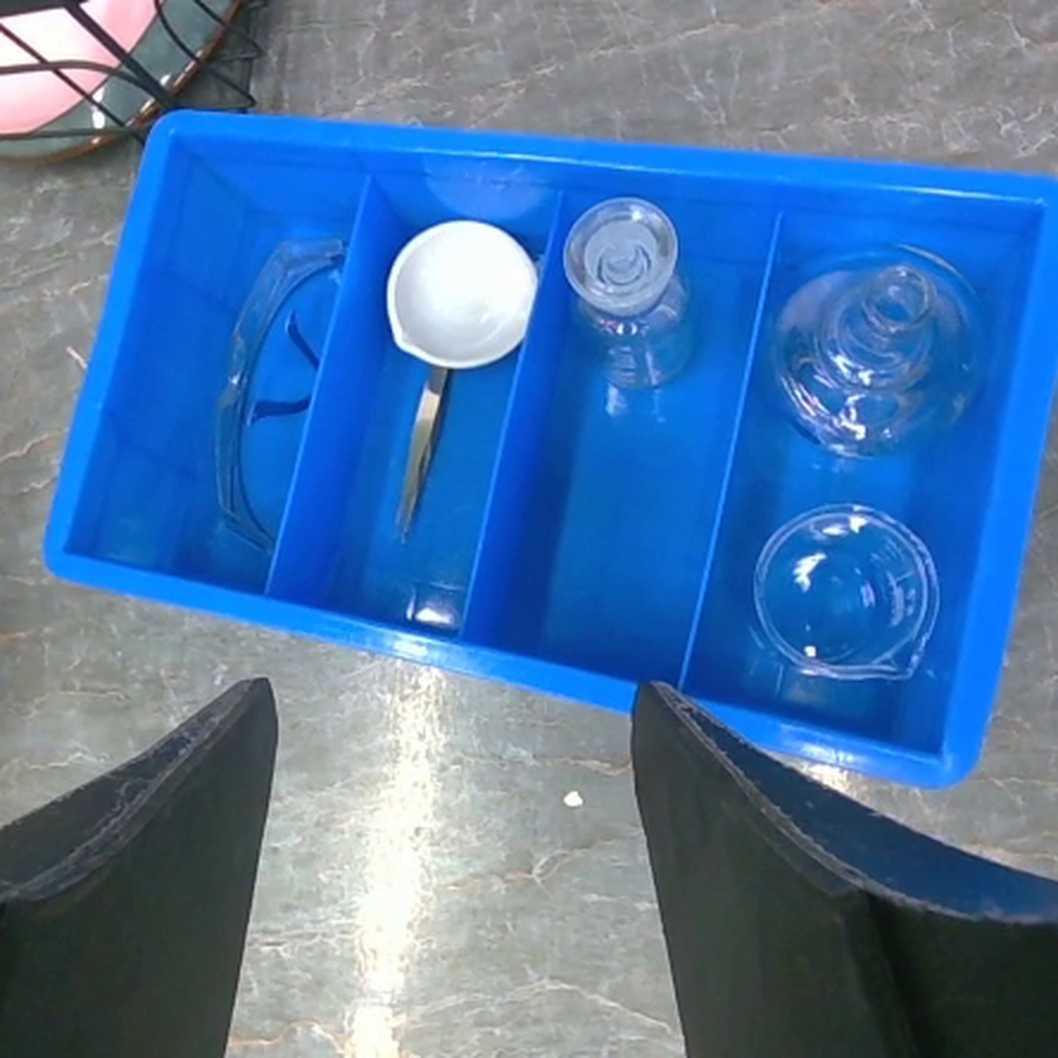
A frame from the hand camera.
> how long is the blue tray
Around 348 mm
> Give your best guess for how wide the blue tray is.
Around 192 mm
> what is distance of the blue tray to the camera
Around 398 mm
